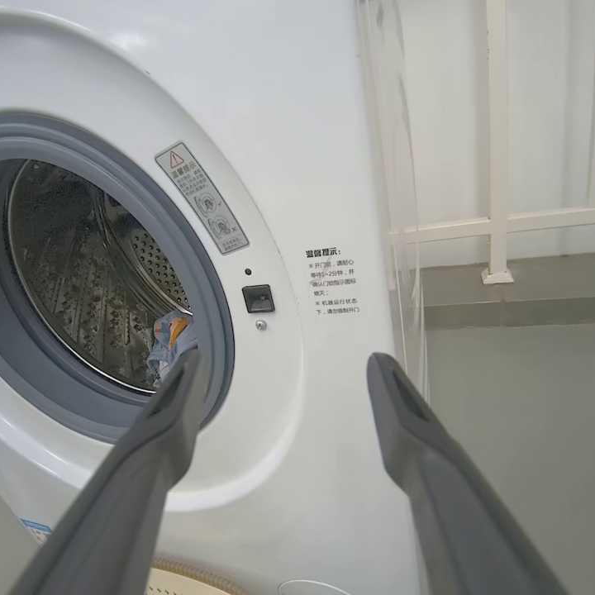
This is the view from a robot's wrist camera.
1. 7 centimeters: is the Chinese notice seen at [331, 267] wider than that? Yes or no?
no
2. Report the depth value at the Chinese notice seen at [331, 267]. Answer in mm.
Maybe 247 millimeters.
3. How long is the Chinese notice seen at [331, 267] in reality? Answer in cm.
I'd say 4.4 centimeters.
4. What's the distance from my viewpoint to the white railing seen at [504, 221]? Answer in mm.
Looks like 891 millimeters.
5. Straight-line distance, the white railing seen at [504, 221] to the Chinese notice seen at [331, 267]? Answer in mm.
The distance is about 814 millimeters.
